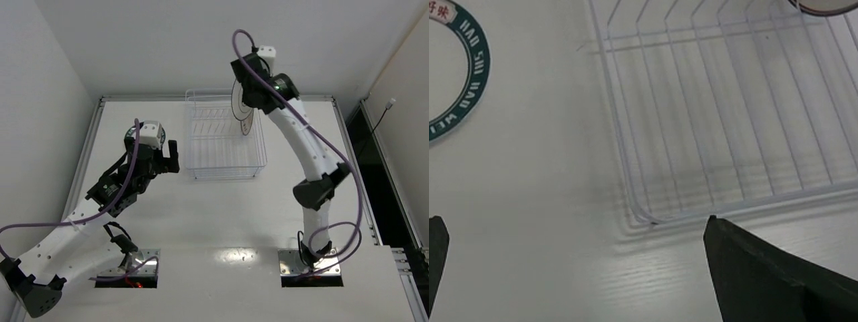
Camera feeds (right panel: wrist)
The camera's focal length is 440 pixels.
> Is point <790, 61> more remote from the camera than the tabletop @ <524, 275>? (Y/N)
Y
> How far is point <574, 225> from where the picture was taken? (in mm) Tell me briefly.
The z-distance from the camera to point <574, 225> is 400 millimeters.
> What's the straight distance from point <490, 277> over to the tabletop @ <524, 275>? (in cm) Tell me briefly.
The real-world distance between point <490, 277> and the tabletop @ <524, 275> is approximately 3.0 centimeters.
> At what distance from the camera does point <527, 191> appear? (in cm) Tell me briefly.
The distance between the lens and point <527, 191> is 40.3 centimeters.
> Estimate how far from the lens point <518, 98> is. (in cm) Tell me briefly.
Seen from the camera, point <518, 98> lies at a depth of 43.4 centimeters.
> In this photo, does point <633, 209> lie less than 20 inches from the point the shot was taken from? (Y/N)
Y
